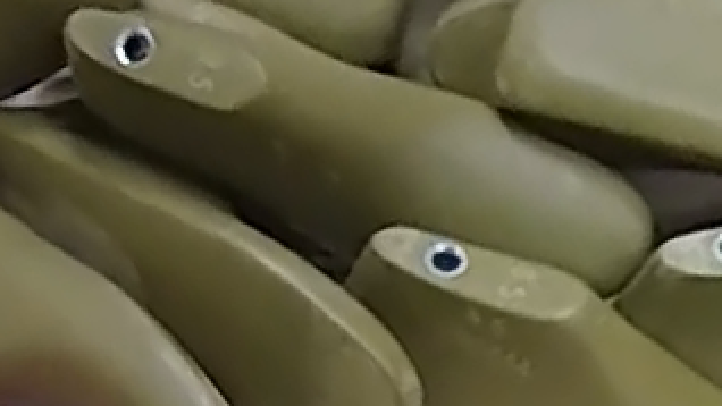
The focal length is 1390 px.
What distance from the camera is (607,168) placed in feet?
1.990

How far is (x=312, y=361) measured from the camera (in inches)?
21.58

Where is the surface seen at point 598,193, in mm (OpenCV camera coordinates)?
(99, -3, 602)

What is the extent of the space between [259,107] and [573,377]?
0.517ft

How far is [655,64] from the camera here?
1.895 ft

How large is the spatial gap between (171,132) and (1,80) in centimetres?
10.4

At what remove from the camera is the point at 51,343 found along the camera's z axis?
0.531m

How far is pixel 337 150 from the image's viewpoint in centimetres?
55.4

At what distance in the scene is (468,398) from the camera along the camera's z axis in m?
0.552

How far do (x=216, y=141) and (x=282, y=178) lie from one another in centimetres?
3.1

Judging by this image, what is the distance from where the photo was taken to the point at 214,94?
21.40 inches

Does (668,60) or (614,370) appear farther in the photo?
(668,60)

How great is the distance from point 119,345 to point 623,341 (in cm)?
18.7

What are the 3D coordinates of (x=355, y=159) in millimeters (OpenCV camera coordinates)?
(-2, -17, 558)

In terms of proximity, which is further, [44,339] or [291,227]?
[291,227]

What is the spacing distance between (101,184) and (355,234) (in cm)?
10.9

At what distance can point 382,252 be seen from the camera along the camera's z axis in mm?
551

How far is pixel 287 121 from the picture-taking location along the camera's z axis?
21.57 inches

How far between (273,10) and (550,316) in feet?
0.746

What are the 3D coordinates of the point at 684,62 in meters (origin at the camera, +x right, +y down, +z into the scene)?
(0.129, -0.056, 0.578)
